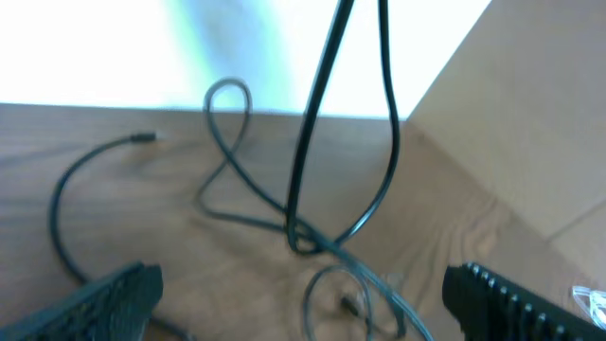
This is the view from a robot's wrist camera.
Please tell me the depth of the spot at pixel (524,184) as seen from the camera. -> Approximately 65.3 cm.
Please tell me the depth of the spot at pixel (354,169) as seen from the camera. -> Approximately 48.9 cm.
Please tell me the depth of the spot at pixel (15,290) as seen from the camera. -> Approximately 18.5 cm.
